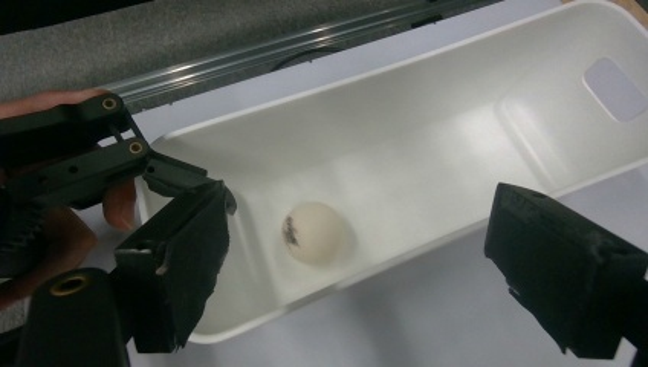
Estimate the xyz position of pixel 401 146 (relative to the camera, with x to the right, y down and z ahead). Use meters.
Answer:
(0.061, -0.029, 0.260)

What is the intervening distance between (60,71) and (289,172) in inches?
52.24

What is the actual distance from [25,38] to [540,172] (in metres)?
1.647

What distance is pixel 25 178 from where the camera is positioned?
0.123 meters

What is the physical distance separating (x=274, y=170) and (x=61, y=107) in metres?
0.126

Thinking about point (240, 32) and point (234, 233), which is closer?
point (234, 233)

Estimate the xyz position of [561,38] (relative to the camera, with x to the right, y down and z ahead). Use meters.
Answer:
(0.154, -0.093, 0.213)

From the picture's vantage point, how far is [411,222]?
24.1 centimetres

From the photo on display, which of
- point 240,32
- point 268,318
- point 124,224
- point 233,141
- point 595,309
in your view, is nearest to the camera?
point 595,309

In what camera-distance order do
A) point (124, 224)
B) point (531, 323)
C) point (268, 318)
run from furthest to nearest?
point (531, 323), point (124, 224), point (268, 318)

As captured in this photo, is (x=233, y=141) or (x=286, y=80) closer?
(x=233, y=141)

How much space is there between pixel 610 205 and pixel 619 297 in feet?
0.792

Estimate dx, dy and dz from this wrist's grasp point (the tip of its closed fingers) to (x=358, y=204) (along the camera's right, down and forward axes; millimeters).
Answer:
(17, 9, 134)

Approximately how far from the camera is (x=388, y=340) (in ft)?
0.703

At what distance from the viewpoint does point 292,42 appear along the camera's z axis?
3.803ft

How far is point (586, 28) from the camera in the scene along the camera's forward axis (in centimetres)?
20.1

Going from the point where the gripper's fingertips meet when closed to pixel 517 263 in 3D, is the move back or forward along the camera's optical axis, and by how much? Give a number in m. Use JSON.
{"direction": "back", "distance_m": 0.030}

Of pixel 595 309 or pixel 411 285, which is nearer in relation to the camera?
pixel 595 309

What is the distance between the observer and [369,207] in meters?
0.246

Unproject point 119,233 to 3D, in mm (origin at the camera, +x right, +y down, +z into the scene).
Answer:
(-151, 37, 245)

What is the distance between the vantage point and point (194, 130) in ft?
0.539

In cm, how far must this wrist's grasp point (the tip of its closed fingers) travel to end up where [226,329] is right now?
7.4

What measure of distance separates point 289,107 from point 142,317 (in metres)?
0.130

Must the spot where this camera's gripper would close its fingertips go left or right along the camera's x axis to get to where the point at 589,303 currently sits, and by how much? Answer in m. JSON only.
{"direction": "right", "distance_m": 0.042}

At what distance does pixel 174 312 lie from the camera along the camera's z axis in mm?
66

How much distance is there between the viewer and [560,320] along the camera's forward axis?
7.0 centimetres
